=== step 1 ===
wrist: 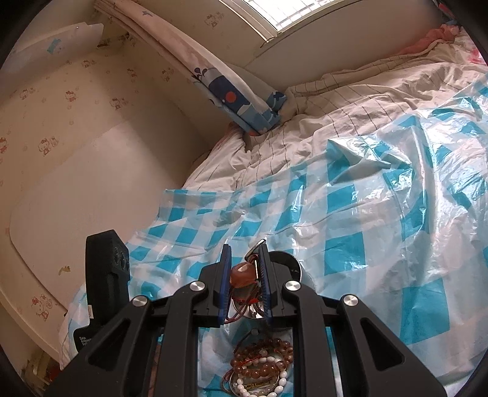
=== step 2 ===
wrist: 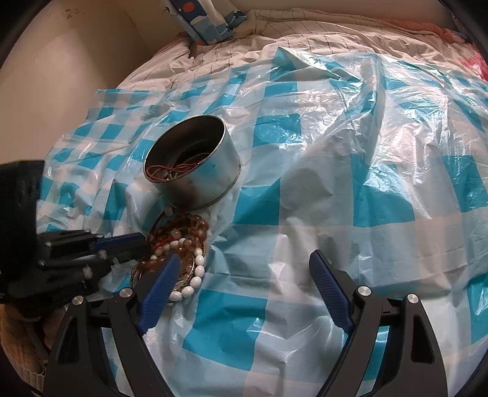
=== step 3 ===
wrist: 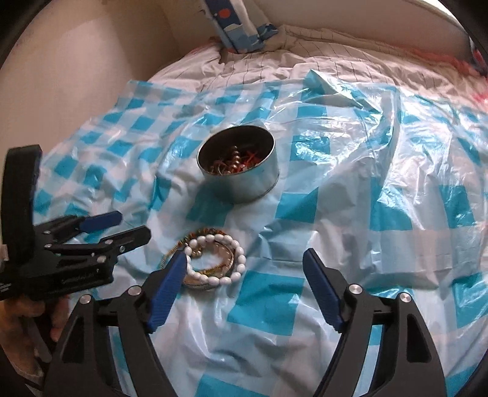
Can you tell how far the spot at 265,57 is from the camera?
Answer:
61.8 cm
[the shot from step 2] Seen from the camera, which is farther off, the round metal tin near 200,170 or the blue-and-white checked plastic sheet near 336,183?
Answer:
The round metal tin
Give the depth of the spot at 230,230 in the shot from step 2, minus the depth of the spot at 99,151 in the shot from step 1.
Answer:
-56.8 cm
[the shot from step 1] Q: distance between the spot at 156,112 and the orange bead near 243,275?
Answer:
124.1 cm
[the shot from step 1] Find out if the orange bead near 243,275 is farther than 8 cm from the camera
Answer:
Yes
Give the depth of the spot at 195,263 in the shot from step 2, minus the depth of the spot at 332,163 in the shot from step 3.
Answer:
-7.5 cm
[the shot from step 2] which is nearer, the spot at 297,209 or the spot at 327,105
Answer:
The spot at 297,209
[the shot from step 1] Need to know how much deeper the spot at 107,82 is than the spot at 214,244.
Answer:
30.5 cm
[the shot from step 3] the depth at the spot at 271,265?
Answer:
16.2 cm
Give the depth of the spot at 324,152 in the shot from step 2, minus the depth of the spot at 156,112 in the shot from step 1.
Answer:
-88.0 cm
